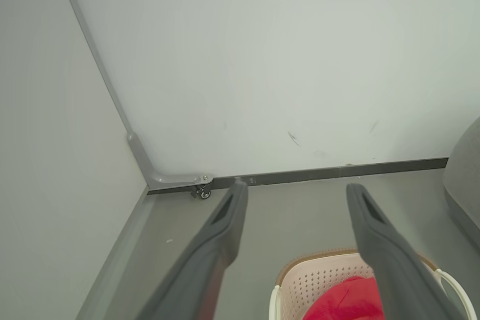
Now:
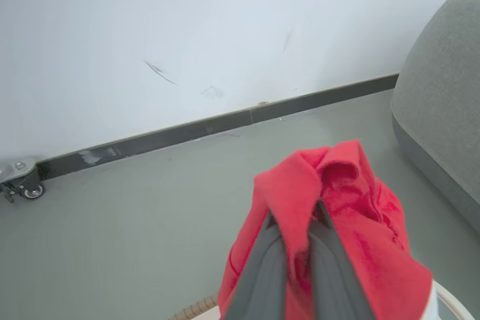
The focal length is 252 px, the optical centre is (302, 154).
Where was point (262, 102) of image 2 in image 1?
[349, 164]
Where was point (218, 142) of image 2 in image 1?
[316, 185]
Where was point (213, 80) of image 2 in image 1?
[321, 145]
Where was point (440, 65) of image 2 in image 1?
[472, 154]
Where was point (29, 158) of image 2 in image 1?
[210, 175]
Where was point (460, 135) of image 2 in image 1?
out of view
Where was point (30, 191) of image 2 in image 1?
[204, 194]
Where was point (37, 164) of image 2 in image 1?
[213, 179]
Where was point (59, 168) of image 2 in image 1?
[219, 184]
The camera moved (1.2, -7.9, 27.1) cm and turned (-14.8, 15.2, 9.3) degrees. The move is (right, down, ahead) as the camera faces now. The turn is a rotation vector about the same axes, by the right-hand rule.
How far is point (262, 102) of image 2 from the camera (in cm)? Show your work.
Same point in image 1: (349, 164)
Lens distortion: small
With the camera's turn undone = (349, 164) rotated by (14.8, -15.2, -9.3) degrees = (277, 96)
Disparity in x = 277 − 262 = 15 px
Pixels from centre = 277 − 302 = -25 px
Depth = (focal length × move right − pixels from centre × move ahead) ÷ disparity = (252 × 1.2 − (-25) × 27.1) ÷ 15 = (302.4 − (-677.5)) ÷ 15 = 979.9 ÷ 15 = 65.3 cm
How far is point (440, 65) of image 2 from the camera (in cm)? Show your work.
Same point in image 1: (472, 154)
Lens distortion: small
With the camera's turn undone = (472, 154) rotated by (14.8, -15.2, -9.3) degrees = (386, 71)
Disparity in x = 386 − 440 = -54 px
Pixels from centre = 386 − 302 = 84 px
Depth = (focal length × move right − pixels from centre × move ahead) ÷ disparity = (252 × 1.2 − 84 × 27.1) ÷ (-54) = (302.4 − 2276.4) ÷ (-54) = -1974 ÷ (-54) = 36.6 cm
